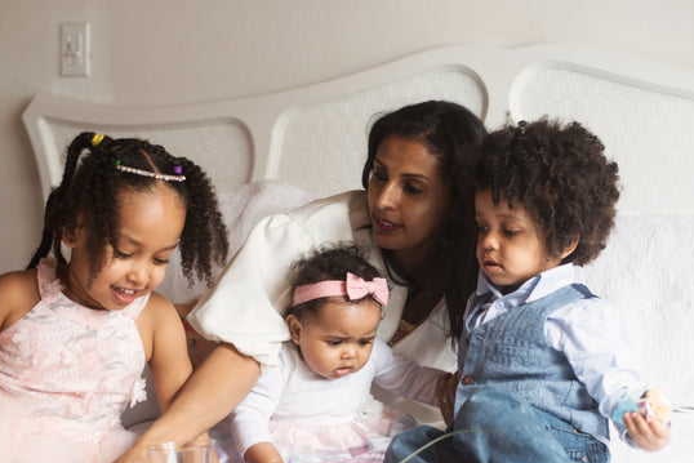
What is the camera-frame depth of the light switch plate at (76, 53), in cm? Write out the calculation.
Opposite edges: (74, 22), (74, 78)
Real span parallel to the image plane ≈ 18.1 cm
Span in pixels = 78 - 22 = 56 px
Focal length ≈ 850 px
Distance from the camera = focal length · real span / span in pixels = 850 · 18.1 / 56 = 274.7 cm
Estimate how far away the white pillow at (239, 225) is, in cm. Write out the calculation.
Opposite edges: (158, 291), (285, 182)
Real span parallel to the image plane ≈ 40.2 cm
Span in pixels = √((285 - 158)² + (291 - 182)²) = 167 px
Distance from the camera = focal length · real span / span in pixels = 850 · 40.2 / 167 = 204.6 cm
